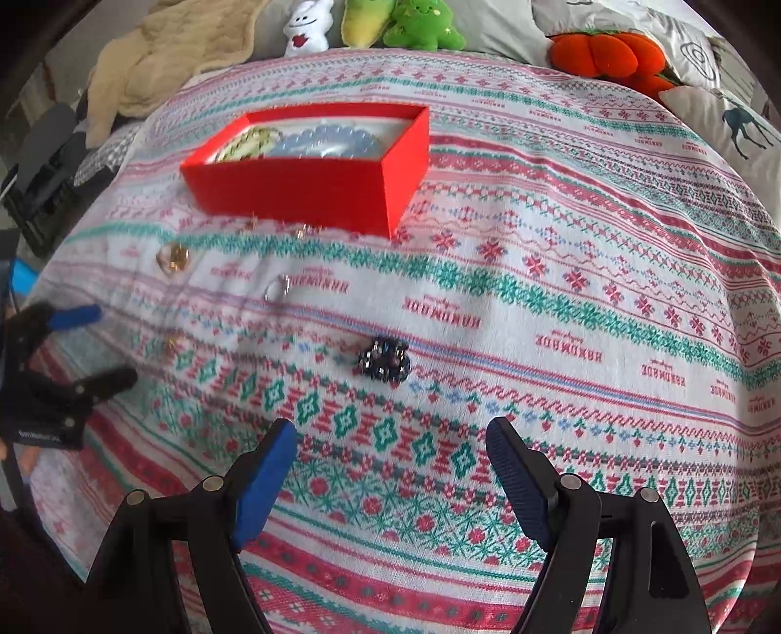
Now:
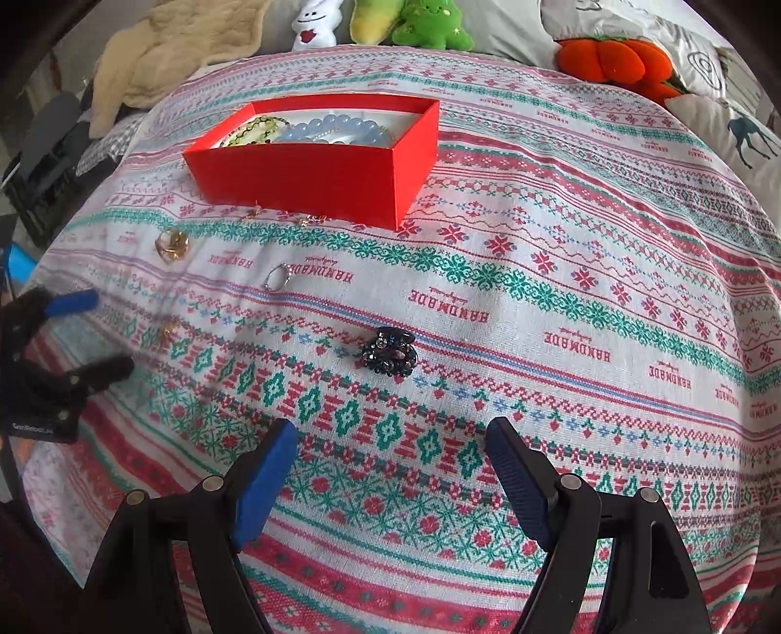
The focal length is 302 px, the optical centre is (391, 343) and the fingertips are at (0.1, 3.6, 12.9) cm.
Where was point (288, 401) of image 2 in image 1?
[288, 405]
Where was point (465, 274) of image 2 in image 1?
[457, 280]
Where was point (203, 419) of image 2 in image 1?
[209, 427]
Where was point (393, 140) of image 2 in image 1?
[384, 149]
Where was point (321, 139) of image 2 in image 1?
[313, 150]
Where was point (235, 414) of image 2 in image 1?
[237, 420]
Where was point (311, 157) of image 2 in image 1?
[304, 170]
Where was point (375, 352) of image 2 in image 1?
[371, 360]
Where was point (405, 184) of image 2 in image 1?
[397, 193]
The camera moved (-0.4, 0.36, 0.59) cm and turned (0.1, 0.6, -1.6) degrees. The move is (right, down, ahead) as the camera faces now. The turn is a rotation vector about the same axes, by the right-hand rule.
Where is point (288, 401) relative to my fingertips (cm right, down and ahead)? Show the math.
In image 1: (288, 405)
Lens distortion: small
Without the rotation = (288, 405) rotated by (-0.1, -0.6, 1.6) degrees = (283, 403)
Shift in x = 283 - 288 = -5 px, too small to triangulate
Estimated depth: about 12.4 cm
Right of the camera: about -4.5 cm
Down from the camera: about 2.5 cm
Offset = (right, down, depth) - fingertips = (-4.5, 2.5, 12.4) - (0.1, 3.6, 12.9) = (-4.6, -1.1, -0.5) cm
Is that point where the fingertips would close? maybe
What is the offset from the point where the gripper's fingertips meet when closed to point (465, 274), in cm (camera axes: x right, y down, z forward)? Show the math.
In image 1: (457, 280)
Lens distortion: small
Without the rotation = (457, 280) rotated by (-0.1, -0.6, 1.6) degrees = (455, 283)
Shift in x = 455 - 465 = -10 px
Pixels from centre = 455 - 391 = 64 px
Depth = (focal length * move right - pixels from centre * move ahead) / shift = (302 * (-0.4) - 64 * 0.59) / (-10) = (-120.8 - 37.76) / (-10) = -158.56 / (-10) = 15.9 cm
Right of the camera: about 4.1 cm
Down from the camera: about -3.8 cm
Offset = (right, down, depth) - fingertips = (4.1, -3.8, 15.9) - (0.1, 3.6, 12.9) = (4.0, -7.4, 3.0) cm
Is that point where the fingertips would close? no
